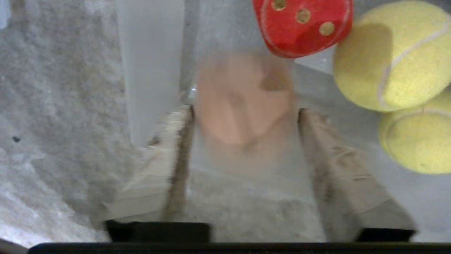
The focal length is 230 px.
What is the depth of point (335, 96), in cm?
19.7
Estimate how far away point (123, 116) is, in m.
0.27
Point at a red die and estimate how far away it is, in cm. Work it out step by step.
Location: (304, 25)
Edge pixels: (260, 29), (350, 29)
Span in pixels = 350 - 260 = 90 px
True span ≈ 4.8 cm
Distance from the camera = focal length * true span / span in pixels = 230 * 4.8 / 90 = 12.3 cm
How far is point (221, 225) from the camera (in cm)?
39.3
